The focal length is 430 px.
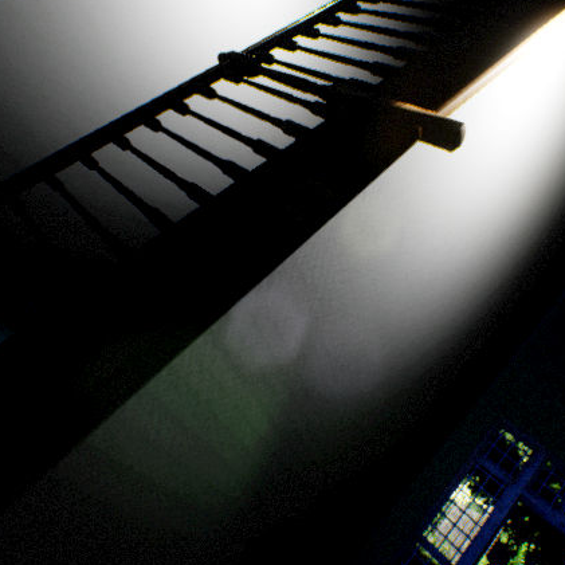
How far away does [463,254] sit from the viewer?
2.78 m

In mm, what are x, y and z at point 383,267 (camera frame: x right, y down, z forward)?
(520, -73, 2135)

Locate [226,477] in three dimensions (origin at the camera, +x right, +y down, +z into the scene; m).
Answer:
(-0.26, 0.93, 2.13)

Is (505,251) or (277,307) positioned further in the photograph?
(505,251)

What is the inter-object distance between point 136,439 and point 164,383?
236mm

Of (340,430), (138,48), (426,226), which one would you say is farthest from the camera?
(138,48)

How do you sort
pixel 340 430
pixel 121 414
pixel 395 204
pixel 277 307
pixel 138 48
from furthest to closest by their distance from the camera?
pixel 138 48
pixel 340 430
pixel 395 204
pixel 277 307
pixel 121 414

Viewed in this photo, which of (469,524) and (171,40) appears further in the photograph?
(469,524)

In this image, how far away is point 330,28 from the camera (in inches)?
215

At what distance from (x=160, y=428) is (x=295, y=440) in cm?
103

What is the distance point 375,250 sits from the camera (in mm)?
2001

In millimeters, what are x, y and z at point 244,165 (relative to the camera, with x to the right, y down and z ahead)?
(-464, -1537, 5699)

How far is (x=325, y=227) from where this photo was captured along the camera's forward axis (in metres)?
1.67

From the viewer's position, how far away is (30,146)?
411 centimetres

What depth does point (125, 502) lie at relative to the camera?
1.72m

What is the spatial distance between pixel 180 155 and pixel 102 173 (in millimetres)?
3120

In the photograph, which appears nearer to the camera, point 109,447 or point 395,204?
point 109,447

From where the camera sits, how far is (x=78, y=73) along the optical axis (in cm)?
404

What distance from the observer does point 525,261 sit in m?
3.92

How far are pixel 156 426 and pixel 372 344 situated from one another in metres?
1.33

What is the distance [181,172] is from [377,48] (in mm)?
3334

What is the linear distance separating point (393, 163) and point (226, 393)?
1180mm

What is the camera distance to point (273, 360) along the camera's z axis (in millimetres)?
1895
